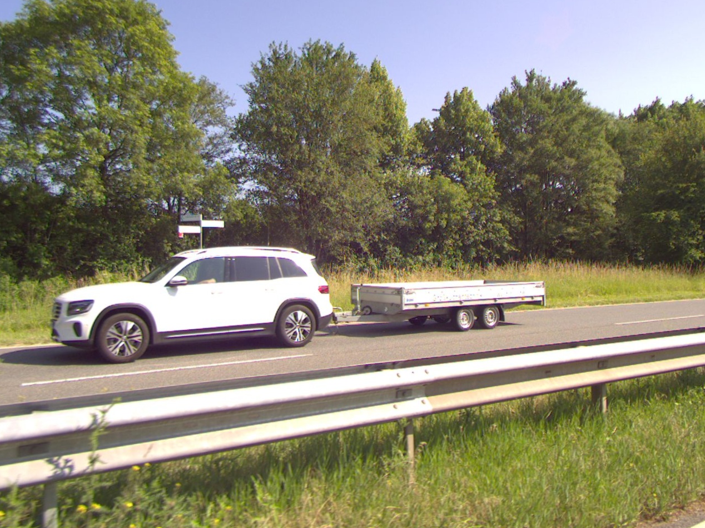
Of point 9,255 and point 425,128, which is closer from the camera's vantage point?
point 9,255

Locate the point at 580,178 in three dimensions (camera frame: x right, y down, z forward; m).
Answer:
(14.12, -5.12, 34.36)

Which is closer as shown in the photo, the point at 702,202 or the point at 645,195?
the point at 702,202

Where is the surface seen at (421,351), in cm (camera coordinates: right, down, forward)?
(107, 132, 870)

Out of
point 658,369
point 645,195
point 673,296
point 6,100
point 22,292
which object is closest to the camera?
point 658,369

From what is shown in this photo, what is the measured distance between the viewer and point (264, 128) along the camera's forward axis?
2547 centimetres

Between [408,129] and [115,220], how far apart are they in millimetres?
20249

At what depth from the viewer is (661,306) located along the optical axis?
658 inches

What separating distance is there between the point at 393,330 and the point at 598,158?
2835cm

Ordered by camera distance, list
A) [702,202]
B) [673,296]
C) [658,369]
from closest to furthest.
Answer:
1. [658,369]
2. [673,296]
3. [702,202]

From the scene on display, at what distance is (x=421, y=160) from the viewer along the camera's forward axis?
33.7 metres

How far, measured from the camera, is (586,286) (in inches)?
877

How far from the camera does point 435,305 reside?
11.5m

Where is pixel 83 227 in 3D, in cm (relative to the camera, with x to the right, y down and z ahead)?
(-1108, -145, 2206)

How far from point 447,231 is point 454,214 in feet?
4.48

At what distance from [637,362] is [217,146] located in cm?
2676

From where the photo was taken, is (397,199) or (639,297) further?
(397,199)

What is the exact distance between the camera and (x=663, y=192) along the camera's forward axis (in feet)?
98.6

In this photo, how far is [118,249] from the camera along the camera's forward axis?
22556mm

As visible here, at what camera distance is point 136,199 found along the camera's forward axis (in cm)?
2268

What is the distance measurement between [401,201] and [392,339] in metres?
21.9

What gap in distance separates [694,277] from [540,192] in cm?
1100

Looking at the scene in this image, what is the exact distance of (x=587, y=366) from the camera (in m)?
4.36
